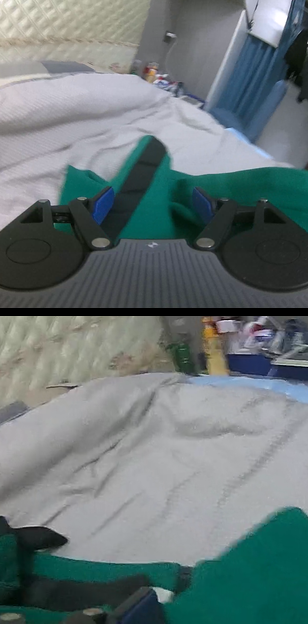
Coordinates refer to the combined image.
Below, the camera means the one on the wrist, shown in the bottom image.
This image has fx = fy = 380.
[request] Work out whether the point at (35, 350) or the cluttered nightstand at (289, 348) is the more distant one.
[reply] Looks like the cluttered nightstand at (289, 348).
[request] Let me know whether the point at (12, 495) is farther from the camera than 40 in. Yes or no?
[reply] No
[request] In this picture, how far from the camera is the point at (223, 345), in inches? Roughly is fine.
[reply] I'd estimate 42 in.
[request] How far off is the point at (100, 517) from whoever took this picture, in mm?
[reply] Somewhere near 458 mm.
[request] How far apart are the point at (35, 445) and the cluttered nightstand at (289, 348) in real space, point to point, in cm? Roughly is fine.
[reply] My estimate is 79 cm.
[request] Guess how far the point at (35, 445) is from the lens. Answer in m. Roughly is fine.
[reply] About 0.55 m.
